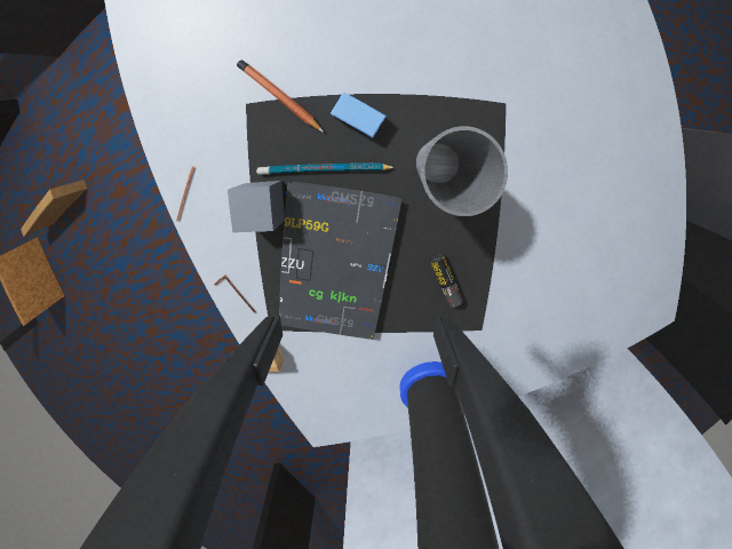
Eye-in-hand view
How much extra distance from the camera does point (x=24, y=172) have compared with the battery at (x=446, y=280) in m? Roughly 0.750 m
How far does the camera sit from the cup at (x=463, y=170) in m? Roughly 0.301 m
Not the pixel distance, the real one: how far is the block at (x=256, y=206) from the battery at (x=446, y=280) in m? Roughly 0.223 m
What depth would a depth sensor at the camera report for the hex key at (x=235, y=289) in m? Roughly 0.382 m
I need the actual distance from the pencil at (x=323, y=168) to the book at (x=335, y=257), not the on-screen one. Give it in m. Roughly 0.100 m
Give me the depth of the book at (x=335, y=257). Give it in m. Roughly 0.353 m
How far would I have to move to get from the hex key at (x=235, y=289) to the cup at (x=463, y=170) in a straight line in m? Roughly 0.309 m
